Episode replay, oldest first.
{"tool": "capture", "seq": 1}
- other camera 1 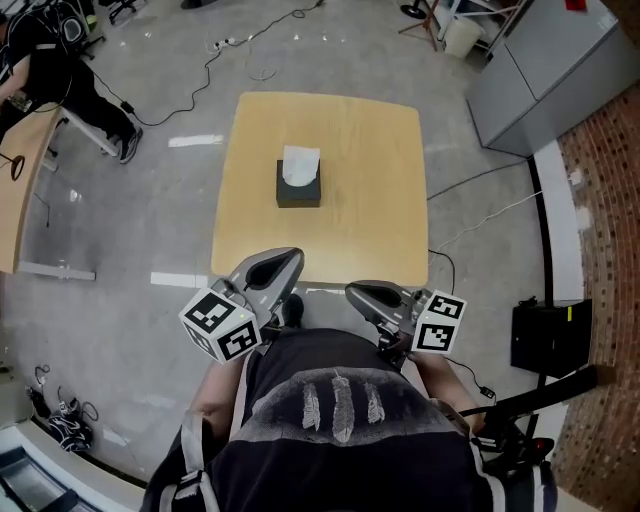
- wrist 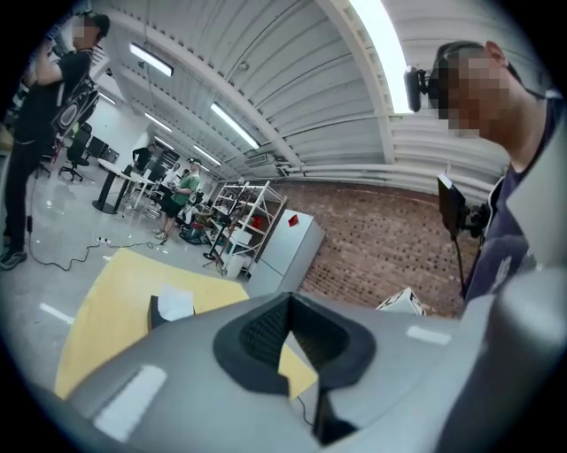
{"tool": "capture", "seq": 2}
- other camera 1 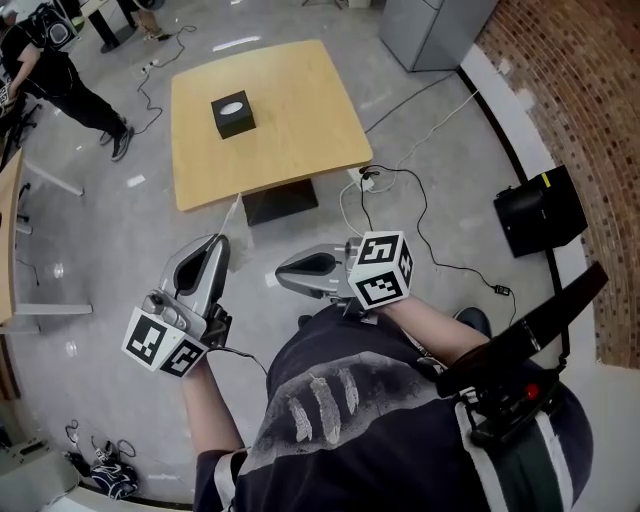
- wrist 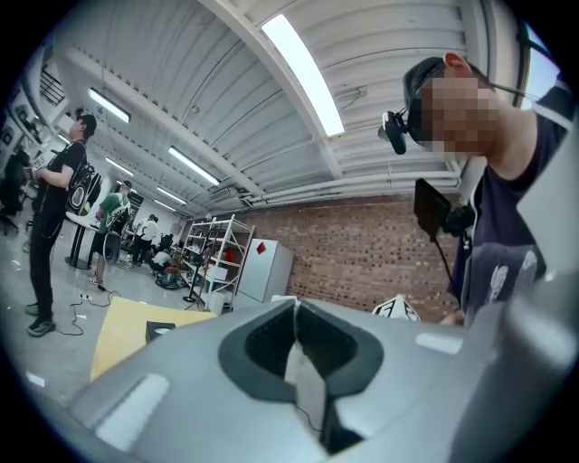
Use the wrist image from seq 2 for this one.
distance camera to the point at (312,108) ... 3.8 ft
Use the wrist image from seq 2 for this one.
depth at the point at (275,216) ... 9.7 ft
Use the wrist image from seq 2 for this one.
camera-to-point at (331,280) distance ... 6.0 ft
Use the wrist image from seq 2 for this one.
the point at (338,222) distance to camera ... 7.0 ft
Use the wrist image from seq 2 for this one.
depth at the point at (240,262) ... 9.7 ft
